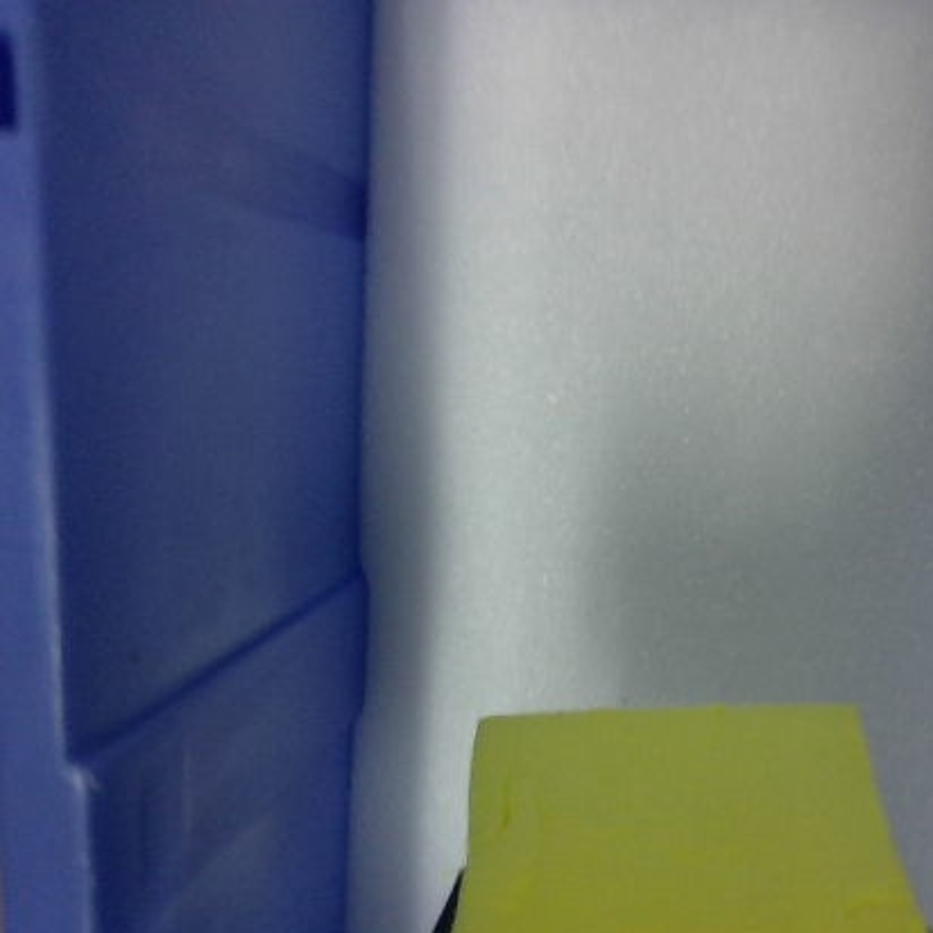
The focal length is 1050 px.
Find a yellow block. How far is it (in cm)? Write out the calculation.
Pixel: (687, 906)
Edges: (460, 896), (911, 896)
Span in pixels = 911 - 460 = 451 px
Actual span ≈ 5.4 cm
Depth = focal length × actual span / span in pixels = 1050 × 5.4 / 451 = 12.6 cm
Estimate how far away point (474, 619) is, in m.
0.232
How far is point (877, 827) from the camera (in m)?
0.134
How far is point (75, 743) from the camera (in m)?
0.142
